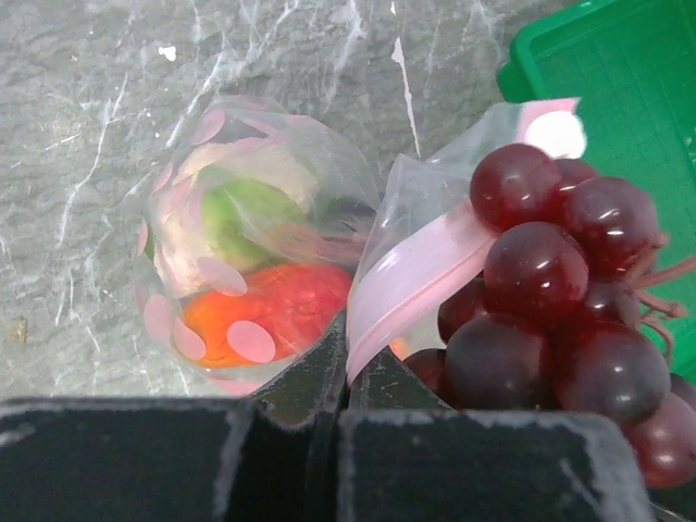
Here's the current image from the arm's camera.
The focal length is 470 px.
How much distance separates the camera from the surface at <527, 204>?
10.0 centimeters
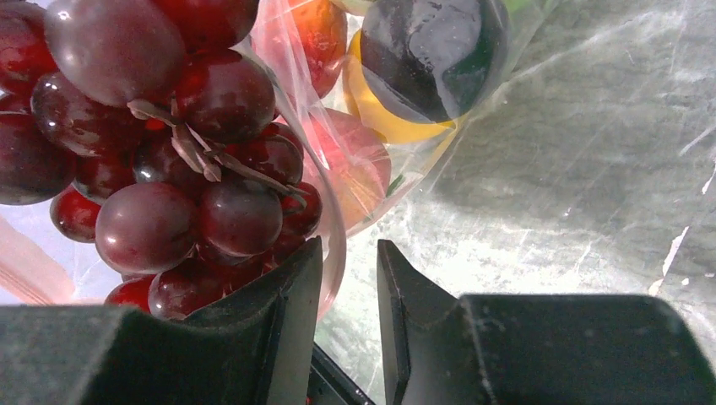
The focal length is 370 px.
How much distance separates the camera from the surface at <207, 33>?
9.2 centimeters
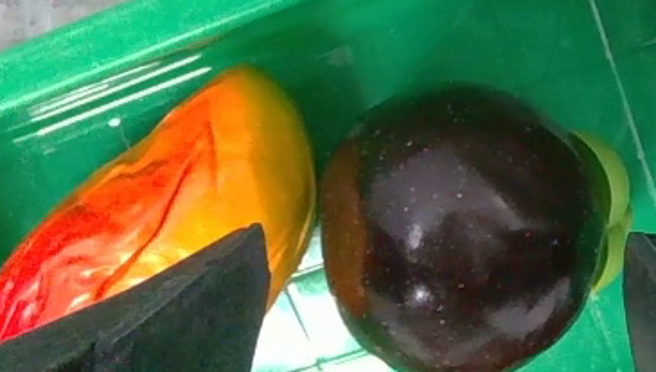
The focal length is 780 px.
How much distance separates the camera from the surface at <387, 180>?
15.1 centimeters
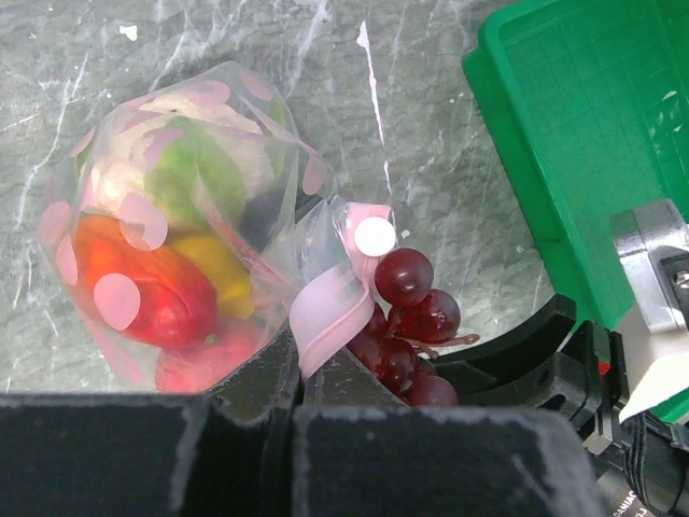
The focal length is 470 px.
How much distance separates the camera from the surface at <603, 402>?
18.0 centimeters
